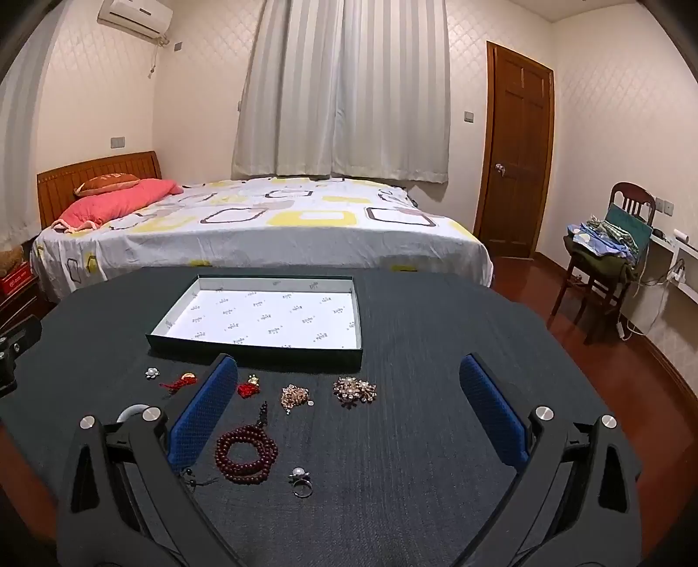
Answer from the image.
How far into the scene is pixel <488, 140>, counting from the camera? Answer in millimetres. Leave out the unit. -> 1800
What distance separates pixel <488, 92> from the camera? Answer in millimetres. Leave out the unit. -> 1609
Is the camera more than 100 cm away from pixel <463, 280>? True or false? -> False
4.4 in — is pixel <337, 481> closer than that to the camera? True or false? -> False
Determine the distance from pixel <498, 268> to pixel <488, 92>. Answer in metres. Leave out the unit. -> 1.533
